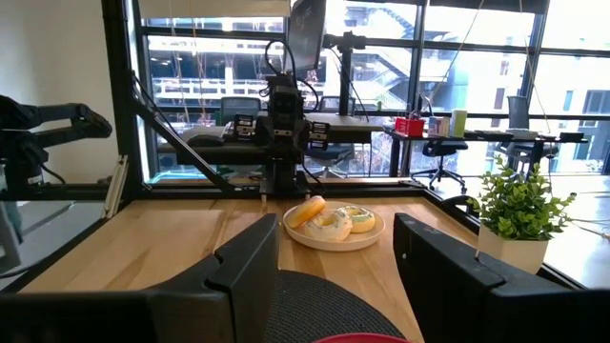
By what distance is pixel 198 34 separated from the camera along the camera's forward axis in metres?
3.22

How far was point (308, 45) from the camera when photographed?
1.07 meters

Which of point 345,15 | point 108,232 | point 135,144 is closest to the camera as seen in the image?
point 108,232

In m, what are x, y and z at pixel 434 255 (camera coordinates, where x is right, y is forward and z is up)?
(0.031, 0.076, -0.021)

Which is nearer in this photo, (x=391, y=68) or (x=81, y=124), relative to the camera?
(x=81, y=124)

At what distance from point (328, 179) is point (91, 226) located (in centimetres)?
55.7

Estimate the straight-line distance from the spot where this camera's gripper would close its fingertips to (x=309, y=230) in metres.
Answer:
0.42

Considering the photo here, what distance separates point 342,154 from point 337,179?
8.089ft

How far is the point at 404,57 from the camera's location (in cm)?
342.1

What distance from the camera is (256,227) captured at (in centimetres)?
9.3

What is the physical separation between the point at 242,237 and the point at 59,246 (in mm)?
587

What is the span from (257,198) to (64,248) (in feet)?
1.26

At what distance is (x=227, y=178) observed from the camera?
30.96 inches

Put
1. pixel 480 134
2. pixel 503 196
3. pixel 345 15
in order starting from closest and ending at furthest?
1. pixel 503 196
2. pixel 480 134
3. pixel 345 15

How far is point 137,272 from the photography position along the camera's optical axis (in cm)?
43.5

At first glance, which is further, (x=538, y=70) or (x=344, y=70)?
(x=538, y=70)

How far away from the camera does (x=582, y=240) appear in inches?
86.88

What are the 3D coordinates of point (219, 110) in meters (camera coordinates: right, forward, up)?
(-1.001, 3.373, 0.677)

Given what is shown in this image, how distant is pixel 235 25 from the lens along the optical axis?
321.0 cm

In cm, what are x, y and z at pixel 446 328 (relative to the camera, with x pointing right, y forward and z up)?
(3.2, 7.2, -3.7)

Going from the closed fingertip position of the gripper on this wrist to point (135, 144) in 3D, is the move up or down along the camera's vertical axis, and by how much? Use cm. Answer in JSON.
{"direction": "up", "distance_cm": 8.3}

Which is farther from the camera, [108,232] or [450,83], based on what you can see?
[450,83]

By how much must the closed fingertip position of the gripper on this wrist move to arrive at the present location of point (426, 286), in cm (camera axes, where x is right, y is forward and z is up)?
(2.0, -2.8, -1.2)

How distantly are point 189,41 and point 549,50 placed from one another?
156.84 inches

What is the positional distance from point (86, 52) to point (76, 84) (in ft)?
0.88

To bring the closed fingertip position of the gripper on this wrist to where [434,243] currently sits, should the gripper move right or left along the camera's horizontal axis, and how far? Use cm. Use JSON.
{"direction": "right", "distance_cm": 2.1}

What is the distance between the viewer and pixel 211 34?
10.570ft
